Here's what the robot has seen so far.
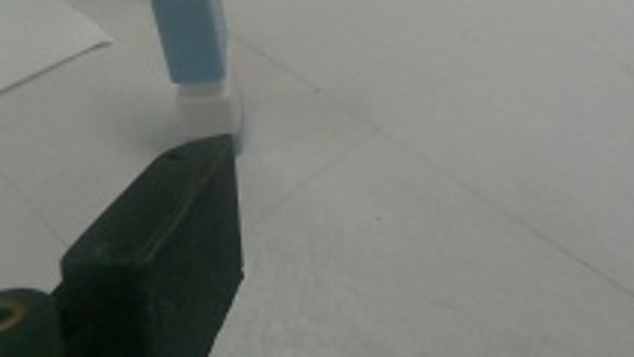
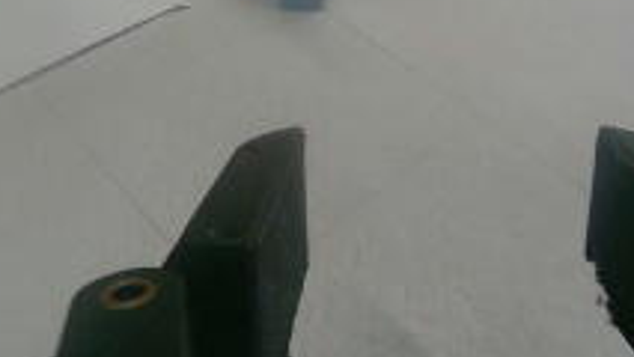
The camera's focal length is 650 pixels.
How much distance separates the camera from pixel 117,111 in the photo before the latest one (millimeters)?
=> 222 mm.
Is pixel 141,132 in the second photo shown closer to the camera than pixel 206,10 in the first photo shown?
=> No.
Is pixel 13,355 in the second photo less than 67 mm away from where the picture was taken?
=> No.
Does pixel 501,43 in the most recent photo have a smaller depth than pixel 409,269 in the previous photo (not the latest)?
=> No.
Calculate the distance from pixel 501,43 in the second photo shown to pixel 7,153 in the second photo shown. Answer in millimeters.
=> 155 mm.
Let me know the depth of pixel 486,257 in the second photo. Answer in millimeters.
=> 162 mm.
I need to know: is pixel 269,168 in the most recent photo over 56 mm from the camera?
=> Yes.
